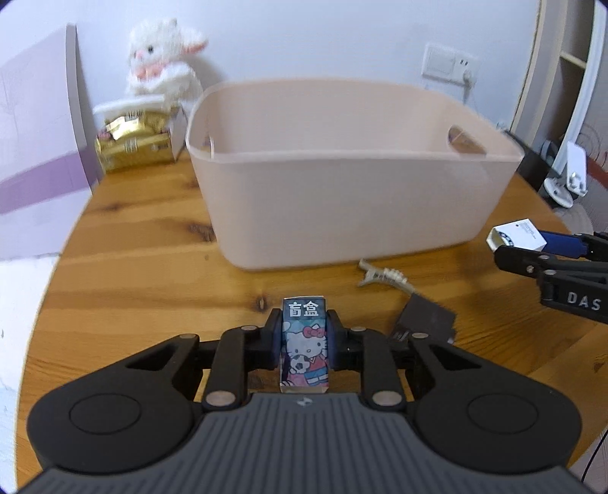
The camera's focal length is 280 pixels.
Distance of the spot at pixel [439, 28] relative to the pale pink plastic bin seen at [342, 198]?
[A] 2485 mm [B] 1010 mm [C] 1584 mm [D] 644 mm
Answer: [D] 644 mm
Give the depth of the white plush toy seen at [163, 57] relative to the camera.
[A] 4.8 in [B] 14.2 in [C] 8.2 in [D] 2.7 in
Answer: [B] 14.2 in
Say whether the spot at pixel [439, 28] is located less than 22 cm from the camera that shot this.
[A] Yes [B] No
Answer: [B] No
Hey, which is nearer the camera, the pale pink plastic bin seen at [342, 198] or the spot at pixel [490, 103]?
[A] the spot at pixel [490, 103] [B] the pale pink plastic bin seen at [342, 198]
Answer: [B] the pale pink plastic bin seen at [342, 198]
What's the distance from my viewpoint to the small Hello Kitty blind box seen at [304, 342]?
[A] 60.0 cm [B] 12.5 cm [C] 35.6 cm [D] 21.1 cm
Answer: [B] 12.5 cm
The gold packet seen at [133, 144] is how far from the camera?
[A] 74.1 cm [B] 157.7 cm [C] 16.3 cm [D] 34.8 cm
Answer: [D] 34.8 cm
